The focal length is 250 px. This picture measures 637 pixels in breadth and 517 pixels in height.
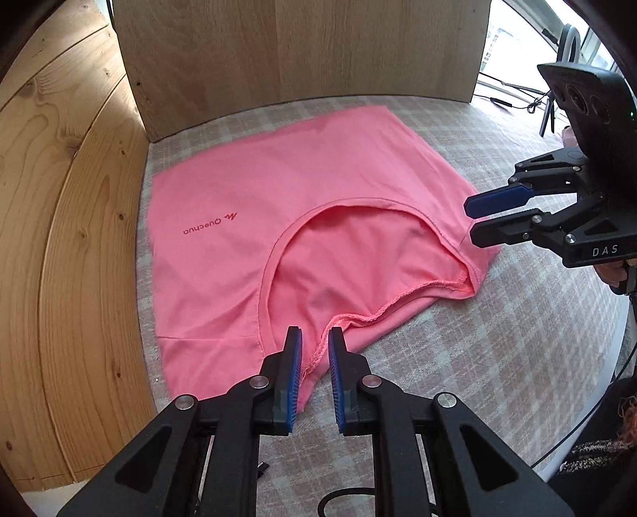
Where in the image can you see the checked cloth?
[498,342]

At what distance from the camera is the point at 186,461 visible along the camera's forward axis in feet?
0.148

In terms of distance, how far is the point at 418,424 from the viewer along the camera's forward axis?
0.063 m

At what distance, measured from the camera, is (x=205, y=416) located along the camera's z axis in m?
0.064

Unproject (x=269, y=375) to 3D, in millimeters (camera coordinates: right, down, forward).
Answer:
(-17, 40, 86)

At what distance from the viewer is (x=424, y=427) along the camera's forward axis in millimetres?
63

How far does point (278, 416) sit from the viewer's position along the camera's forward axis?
0.217ft

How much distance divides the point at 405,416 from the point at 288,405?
3.8 centimetres

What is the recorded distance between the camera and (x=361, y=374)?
0.280 ft

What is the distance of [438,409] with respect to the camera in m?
0.062

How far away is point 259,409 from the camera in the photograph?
0.226 feet

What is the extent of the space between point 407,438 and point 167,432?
7.1cm

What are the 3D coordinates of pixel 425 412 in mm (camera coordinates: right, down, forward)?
(37, 47, 65)

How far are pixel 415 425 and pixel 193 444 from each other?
7.0 cm

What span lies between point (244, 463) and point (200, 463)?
0.024 meters
